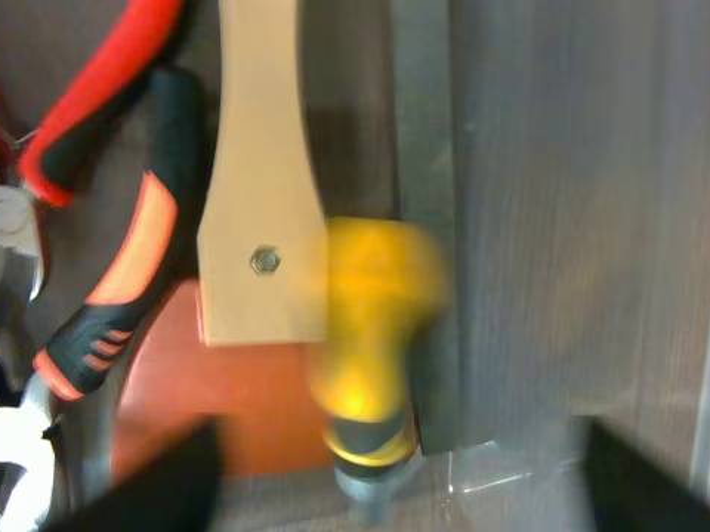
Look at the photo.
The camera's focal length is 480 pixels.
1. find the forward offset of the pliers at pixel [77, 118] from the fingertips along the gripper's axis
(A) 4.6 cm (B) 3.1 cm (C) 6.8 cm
A
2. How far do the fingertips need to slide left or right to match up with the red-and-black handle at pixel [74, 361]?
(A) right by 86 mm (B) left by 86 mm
B
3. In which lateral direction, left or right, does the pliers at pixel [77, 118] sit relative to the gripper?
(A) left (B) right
A
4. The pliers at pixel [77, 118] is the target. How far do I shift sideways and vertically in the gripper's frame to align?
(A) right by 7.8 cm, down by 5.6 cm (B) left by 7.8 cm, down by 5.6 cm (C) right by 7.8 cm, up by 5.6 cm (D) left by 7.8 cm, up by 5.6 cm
D
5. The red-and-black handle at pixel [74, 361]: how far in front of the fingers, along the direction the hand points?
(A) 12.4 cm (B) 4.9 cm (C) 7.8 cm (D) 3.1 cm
D
